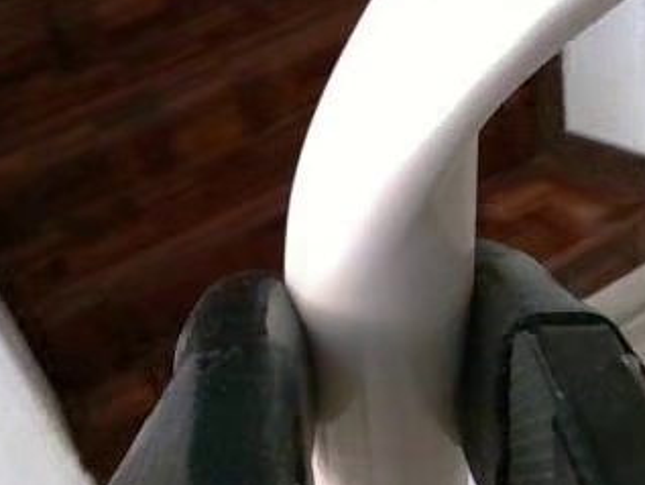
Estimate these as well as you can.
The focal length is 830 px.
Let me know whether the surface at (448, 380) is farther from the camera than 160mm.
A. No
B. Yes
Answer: A
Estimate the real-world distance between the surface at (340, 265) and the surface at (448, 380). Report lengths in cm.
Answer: 2.0cm.
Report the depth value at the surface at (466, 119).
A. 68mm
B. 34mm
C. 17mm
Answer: A
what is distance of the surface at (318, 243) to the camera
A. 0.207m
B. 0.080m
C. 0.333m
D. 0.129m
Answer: B
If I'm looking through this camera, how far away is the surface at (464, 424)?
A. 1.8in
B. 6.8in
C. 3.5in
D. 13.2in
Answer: C
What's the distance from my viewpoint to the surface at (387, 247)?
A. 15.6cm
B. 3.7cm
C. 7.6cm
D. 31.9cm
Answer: C
